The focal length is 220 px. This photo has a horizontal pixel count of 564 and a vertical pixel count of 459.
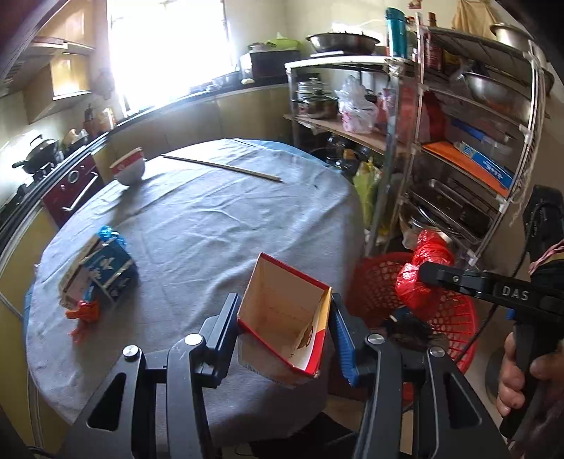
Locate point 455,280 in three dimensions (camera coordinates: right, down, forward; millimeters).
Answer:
(130, 28, 122)

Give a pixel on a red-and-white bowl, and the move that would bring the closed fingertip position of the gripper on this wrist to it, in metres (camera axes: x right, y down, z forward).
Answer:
(129, 167), offset (-0.430, -0.246, 0.343)

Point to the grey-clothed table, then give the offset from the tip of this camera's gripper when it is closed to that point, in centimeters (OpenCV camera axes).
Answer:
(219, 219), offset (-10.5, -7.5, 22.3)

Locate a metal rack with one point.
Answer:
[476, 141]

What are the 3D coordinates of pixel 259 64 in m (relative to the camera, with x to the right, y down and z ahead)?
(-0.176, -1.402, 1.277)

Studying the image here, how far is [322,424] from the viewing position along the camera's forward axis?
0.201m

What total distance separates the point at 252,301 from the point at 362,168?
2.641 feet

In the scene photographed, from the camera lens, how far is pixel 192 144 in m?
1.384

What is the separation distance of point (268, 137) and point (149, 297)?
1.598m

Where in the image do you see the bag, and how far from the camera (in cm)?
(412, 286), 15.8 cm

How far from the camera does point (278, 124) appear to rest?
1520mm

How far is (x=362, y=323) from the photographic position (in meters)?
0.088

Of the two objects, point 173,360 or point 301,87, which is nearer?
point 173,360

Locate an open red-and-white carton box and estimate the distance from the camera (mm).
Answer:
(282, 311), 126 mm

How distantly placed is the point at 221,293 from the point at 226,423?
14.9 centimetres

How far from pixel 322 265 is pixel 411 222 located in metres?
0.585

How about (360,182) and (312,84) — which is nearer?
(360,182)

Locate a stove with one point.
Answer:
[42, 174]

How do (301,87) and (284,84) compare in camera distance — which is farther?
(284,84)

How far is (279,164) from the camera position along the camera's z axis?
1.570 ft

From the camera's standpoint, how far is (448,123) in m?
0.511

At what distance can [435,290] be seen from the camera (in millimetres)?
146

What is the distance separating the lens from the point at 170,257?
0.298 metres
